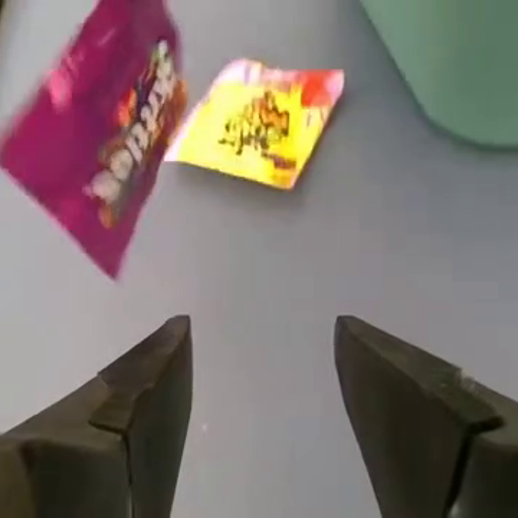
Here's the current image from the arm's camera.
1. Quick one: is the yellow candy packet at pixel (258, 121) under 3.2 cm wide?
No.
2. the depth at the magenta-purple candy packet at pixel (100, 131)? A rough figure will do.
Approx. 14 cm.
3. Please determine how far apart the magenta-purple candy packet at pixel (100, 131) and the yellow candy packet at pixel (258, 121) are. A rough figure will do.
Approx. 13 cm.
